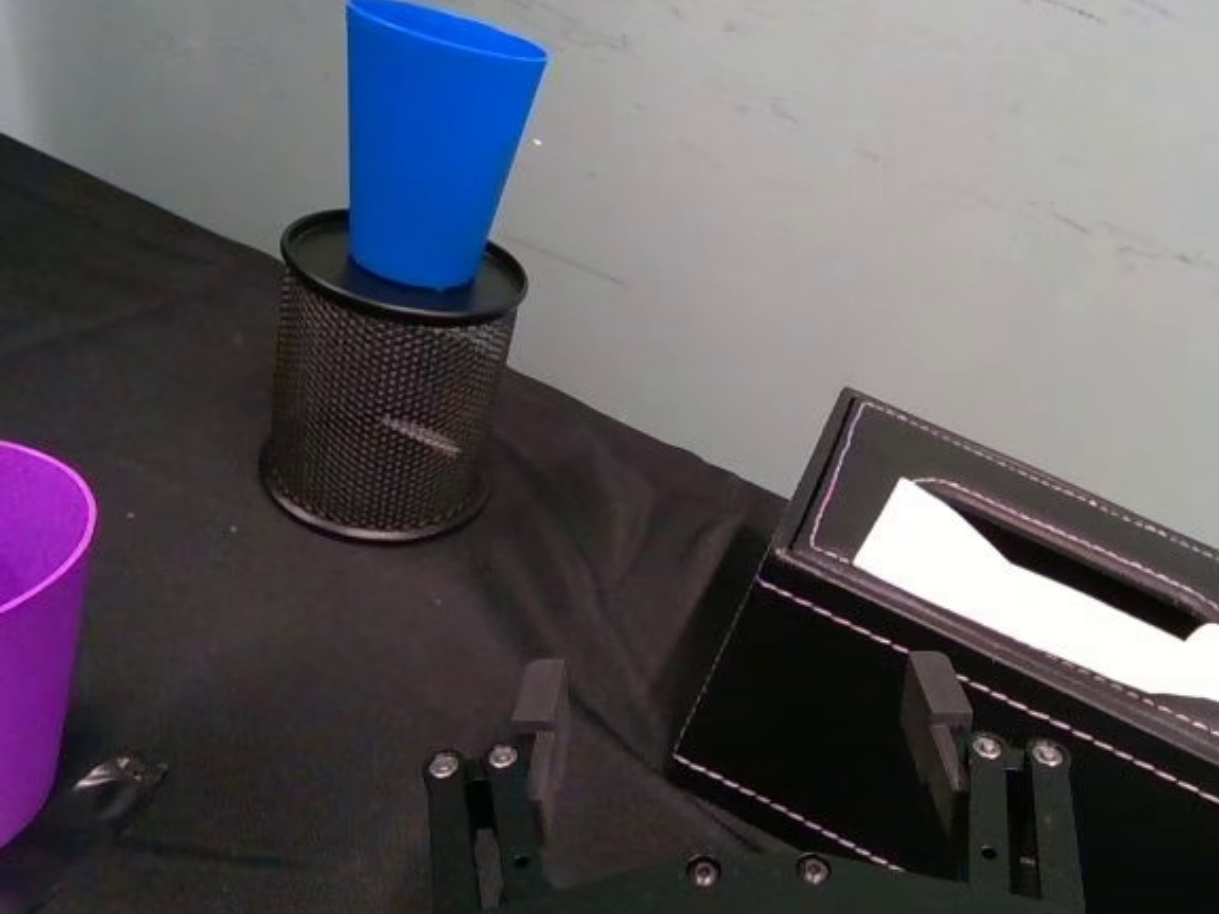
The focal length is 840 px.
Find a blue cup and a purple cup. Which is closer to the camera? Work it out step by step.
Blue cup: pixel (439, 81), depth ≈ 24.3 cm
Purple cup: pixel (45, 499), depth ≈ 19.1 cm
Compare the depths: 19.1 < 24.3
Closer to the camera: purple cup
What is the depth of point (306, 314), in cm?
26.9
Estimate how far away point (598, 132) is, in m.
0.69
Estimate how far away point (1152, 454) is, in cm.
65.2
